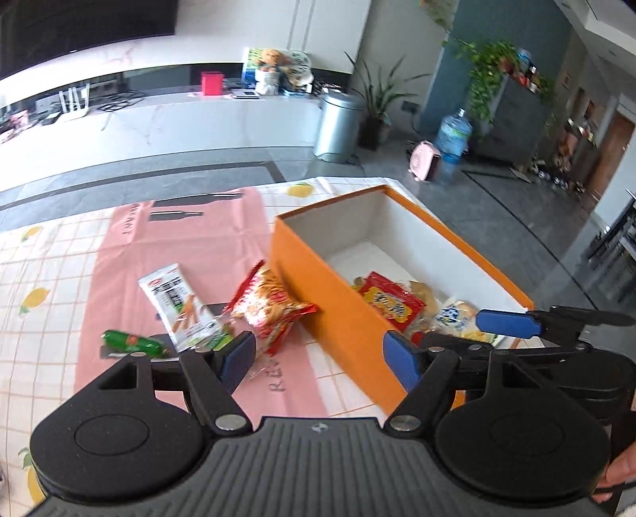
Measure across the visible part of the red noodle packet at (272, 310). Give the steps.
Real size ≈ 7.8 cm
Edges: (243, 282), (290, 327)
Size in the image = sqrt((290 - 243)^2 + (327 - 282)^2) = 65 px
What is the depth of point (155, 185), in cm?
121.2
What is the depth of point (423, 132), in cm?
232.0
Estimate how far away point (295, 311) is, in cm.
32.4
